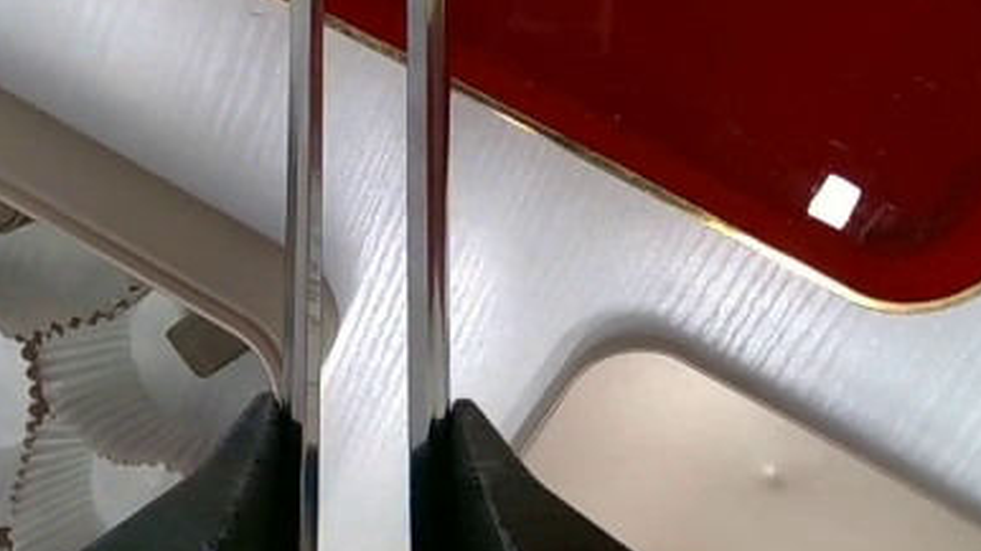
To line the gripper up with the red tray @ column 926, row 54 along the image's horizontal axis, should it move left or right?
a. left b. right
b. right
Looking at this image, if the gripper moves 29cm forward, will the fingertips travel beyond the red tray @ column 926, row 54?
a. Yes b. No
a. Yes
